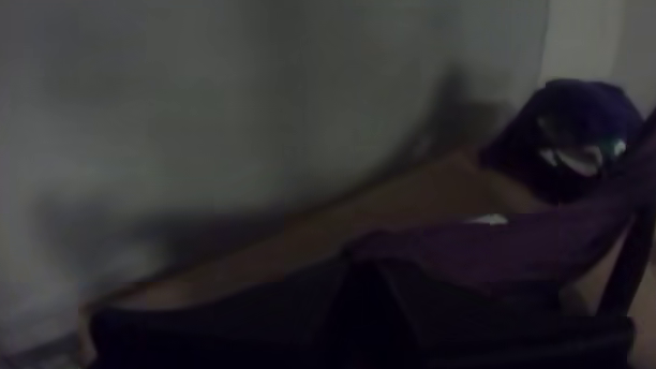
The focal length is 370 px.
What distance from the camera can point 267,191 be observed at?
0.793 meters

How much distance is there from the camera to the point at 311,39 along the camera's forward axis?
2.202 feet

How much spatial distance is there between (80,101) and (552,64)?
4.816 ft

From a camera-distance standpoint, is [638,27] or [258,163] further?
[638,27]

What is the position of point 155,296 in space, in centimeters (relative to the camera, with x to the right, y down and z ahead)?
(-30.4, 19.7, 58.1)

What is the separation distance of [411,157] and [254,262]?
0.535m

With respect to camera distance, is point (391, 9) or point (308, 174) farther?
point (308, 174)

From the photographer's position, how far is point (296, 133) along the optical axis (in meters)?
0.761

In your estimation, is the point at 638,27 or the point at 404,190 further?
the point at 638,27

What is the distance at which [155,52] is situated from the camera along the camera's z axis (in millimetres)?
538

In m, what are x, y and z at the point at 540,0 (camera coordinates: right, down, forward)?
(0.693, -0.606, 0.963)

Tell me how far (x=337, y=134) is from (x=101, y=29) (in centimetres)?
53.4

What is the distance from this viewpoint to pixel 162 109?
0.592 metres

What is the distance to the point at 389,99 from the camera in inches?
33.28

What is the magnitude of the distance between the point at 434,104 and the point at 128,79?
0.734 meters

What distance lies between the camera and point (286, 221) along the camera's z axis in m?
0.860

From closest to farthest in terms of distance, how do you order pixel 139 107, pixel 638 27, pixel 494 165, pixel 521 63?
pixel 139 107, pixel 494 165, pixel 521 63, pixel 638 27

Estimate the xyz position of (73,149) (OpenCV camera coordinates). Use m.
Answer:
(-0.445, -0.054, 0.531)

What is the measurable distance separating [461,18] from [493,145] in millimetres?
337

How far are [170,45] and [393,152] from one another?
0.601m

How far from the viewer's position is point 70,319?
2.156ft

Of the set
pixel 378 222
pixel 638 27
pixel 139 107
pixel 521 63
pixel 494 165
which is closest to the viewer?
pixel 139 107

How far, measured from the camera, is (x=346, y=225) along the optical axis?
2.285 feet
